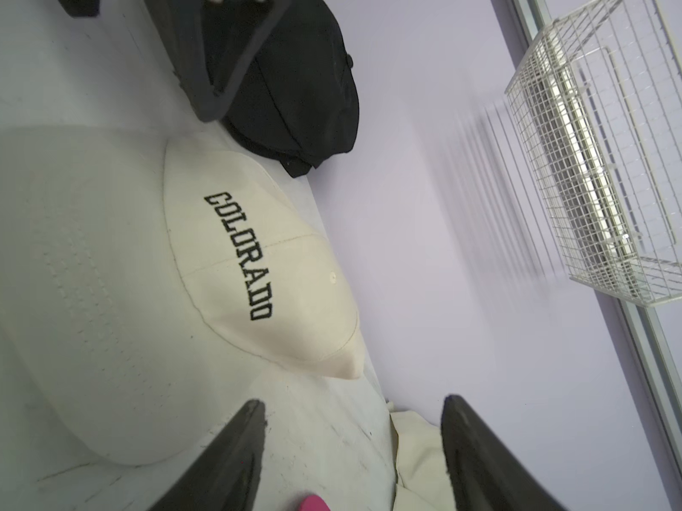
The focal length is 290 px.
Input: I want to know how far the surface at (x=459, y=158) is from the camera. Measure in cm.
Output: Approximately 44.6 cm.
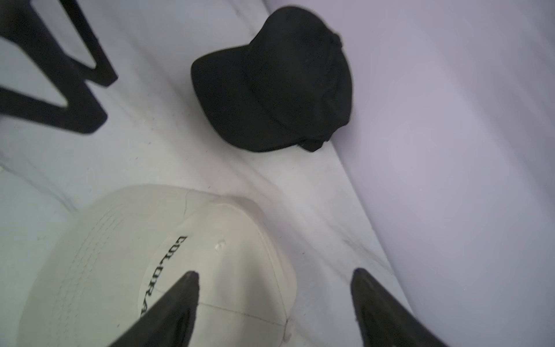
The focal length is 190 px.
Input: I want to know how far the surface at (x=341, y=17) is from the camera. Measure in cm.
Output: Approximately 36.5 cm.
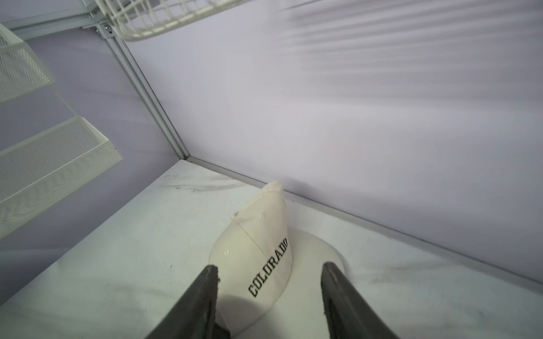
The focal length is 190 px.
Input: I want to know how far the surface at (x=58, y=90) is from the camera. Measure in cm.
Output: Approximately 42.8 cm.
